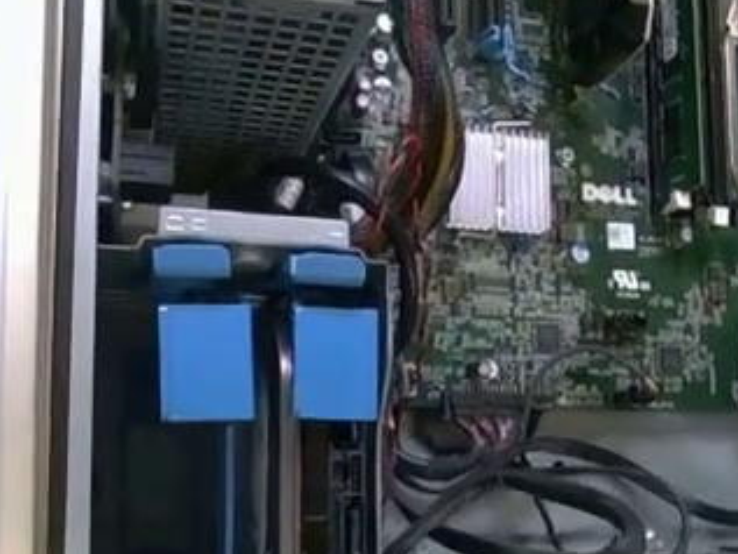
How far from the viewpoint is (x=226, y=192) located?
0.351 metres

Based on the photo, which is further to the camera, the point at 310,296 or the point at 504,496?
the point at 504,496

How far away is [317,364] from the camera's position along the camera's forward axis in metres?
0.211

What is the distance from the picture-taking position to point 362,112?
373mm

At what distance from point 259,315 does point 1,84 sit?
0.203m

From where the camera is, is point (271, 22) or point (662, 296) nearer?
point (271, 22)

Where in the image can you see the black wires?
(578, 522)

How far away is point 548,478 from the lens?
1.204 ft

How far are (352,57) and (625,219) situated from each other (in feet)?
0.625

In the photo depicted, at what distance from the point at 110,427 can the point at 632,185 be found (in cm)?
23.9

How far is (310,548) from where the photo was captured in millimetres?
208

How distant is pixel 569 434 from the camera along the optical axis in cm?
38.4

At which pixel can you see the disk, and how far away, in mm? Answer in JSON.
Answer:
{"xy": [338, 522], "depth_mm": 210}

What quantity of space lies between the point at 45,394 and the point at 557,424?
20.4 cm

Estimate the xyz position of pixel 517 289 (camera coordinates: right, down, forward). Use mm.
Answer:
(61, 6, 379)

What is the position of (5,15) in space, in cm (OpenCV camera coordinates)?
(-14.1, -10.1, 37.5)

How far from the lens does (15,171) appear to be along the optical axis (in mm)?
364

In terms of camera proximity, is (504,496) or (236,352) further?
(504,496)

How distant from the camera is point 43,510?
1.104ft
